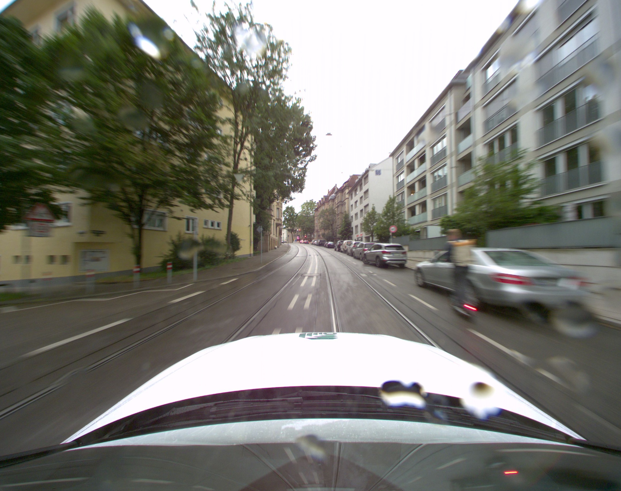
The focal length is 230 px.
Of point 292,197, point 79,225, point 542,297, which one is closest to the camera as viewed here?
point 542,297

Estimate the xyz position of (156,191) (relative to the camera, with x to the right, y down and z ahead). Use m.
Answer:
(-8.82, -2.88, 12.93)

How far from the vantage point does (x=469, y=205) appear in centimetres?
1264

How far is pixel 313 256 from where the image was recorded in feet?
83.8

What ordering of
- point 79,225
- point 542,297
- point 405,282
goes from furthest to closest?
point 79,225, point 405,282, point 542,297

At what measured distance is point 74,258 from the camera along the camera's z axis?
12.9 m

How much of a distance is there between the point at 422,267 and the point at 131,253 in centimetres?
1639

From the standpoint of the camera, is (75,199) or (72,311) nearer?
(72,311)

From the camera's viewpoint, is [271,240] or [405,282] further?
[271,240]

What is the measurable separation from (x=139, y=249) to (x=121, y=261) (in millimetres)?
1800

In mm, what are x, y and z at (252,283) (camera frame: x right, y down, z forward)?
(-2469, 1551, 9207)

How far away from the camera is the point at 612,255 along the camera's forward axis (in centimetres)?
634

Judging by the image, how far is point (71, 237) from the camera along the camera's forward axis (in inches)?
509

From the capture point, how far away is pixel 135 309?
5807 mm

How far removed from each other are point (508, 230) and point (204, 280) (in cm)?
1372

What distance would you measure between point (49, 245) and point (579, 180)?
2848 centimetres

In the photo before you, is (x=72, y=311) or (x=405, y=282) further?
(x=405, y=282)

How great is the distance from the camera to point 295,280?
9.74m

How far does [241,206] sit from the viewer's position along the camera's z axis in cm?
2462

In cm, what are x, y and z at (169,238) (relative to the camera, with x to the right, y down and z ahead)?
(-1053, -37, 1689)

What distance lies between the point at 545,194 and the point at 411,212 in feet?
59.2

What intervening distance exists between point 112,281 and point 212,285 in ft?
22.5

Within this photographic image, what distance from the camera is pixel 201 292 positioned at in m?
7.63
